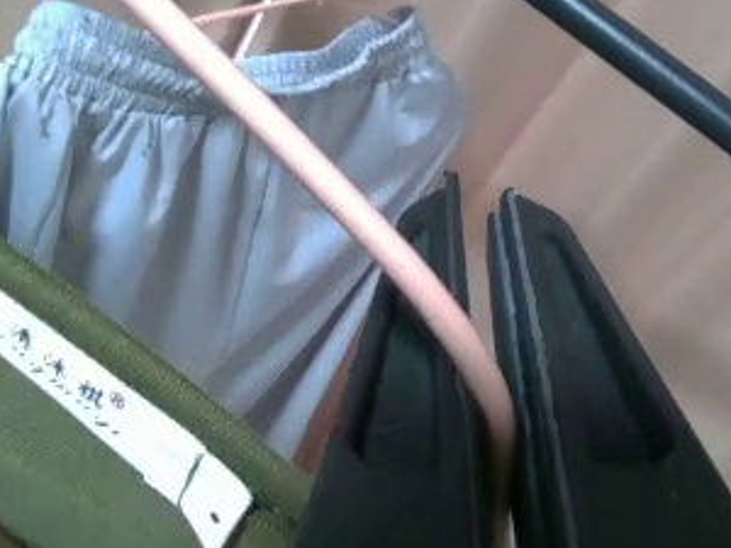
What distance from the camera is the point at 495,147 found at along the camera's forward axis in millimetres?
731

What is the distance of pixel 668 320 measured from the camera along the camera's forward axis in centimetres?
75.1

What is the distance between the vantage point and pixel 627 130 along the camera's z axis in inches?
26.58

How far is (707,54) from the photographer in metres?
0.62

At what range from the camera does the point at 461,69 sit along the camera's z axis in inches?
27.71

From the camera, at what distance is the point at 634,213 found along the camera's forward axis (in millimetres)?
711

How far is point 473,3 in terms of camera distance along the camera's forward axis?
67.3cm

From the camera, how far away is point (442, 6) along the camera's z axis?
0.68 meters

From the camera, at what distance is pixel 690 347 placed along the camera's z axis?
0.76 m
